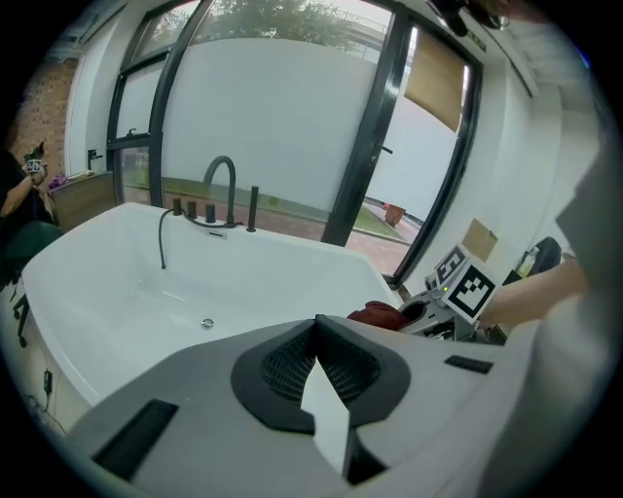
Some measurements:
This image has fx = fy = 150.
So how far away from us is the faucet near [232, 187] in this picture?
Approx. 0.504 m.
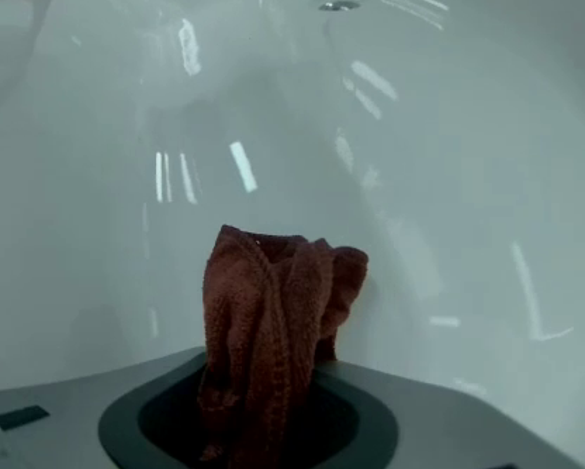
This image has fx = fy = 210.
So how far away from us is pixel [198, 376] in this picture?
Approx. 0.070 m.
